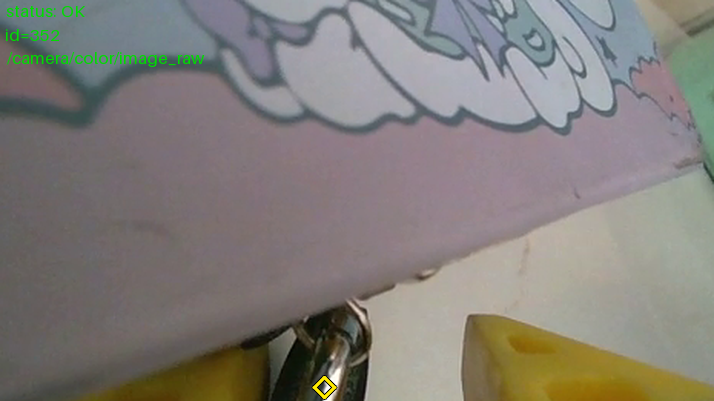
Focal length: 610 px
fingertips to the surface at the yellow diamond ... 12 millimetres
